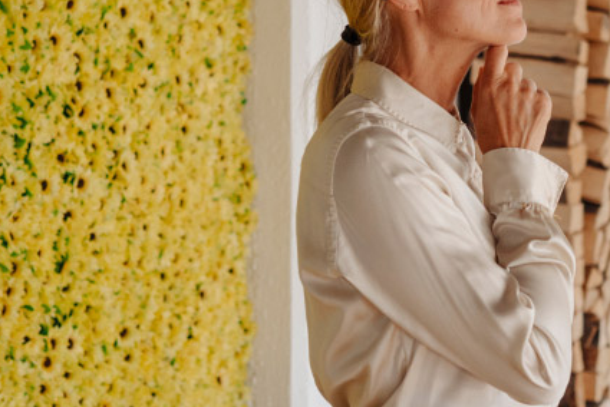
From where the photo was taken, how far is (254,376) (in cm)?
270

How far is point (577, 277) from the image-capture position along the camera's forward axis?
3.60 m

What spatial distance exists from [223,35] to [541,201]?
125cm

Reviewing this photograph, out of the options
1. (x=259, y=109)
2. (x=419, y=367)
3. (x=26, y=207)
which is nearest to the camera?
(x=419, y=367)

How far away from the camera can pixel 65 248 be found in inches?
87.6

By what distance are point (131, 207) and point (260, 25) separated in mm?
506

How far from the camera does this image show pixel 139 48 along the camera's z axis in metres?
2.36

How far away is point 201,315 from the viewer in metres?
2.55

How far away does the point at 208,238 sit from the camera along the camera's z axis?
257 centimetres

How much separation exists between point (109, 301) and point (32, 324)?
18cm

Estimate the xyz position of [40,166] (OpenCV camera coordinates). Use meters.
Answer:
(-0.41, -0.06, 2.16)

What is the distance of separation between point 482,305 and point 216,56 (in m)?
1.32

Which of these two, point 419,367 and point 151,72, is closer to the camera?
point 419,367

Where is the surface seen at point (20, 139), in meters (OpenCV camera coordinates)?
(-0.43, -0.10, 2.12)

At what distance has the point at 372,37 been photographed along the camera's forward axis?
1.59m

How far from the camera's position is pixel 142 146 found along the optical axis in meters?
2.37

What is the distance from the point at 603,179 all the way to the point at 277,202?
1297mm

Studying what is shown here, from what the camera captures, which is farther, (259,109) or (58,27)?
(259,109)

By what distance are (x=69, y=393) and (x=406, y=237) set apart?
1025 millimetres

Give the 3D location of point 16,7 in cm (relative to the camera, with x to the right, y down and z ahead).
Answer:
(-44, -30, 210)

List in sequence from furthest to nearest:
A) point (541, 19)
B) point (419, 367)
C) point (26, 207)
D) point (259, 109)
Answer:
point (541, 19) → point (259, 109) → point (26, 207) → point (419, 367)

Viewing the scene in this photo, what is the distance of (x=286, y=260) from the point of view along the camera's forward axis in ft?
8.73
